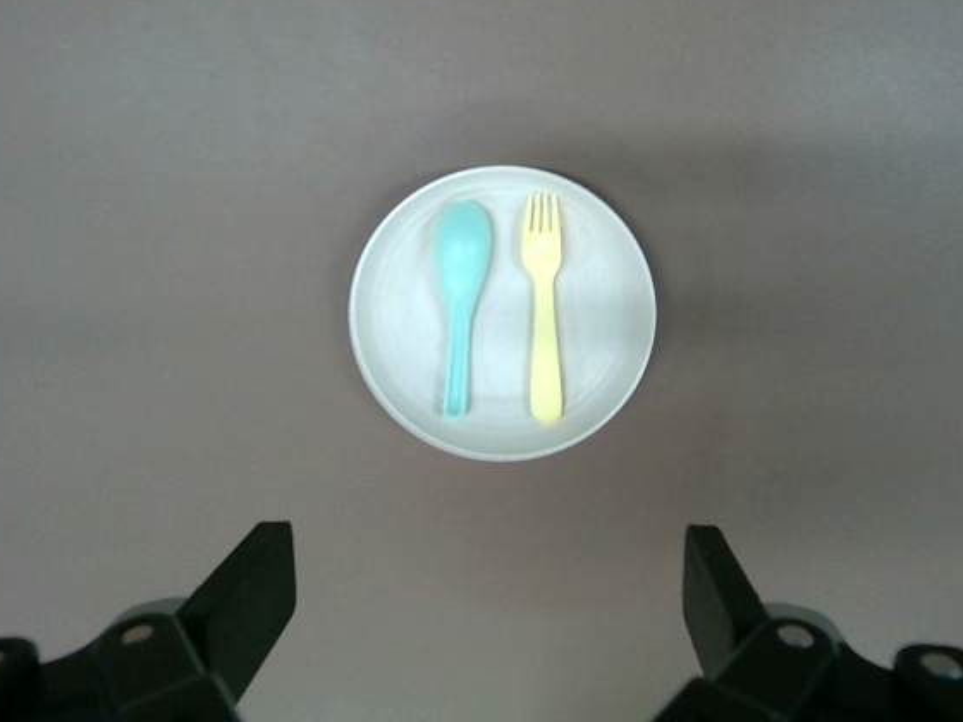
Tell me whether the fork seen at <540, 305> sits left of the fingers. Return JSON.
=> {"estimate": false}
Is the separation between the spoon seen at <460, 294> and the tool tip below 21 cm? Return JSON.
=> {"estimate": false}
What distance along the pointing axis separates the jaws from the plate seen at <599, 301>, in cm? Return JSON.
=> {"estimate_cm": 29.5}
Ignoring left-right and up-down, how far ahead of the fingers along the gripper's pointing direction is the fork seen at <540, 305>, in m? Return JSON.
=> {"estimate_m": 0.287}
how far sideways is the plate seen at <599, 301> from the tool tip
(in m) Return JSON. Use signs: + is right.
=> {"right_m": 0.056}
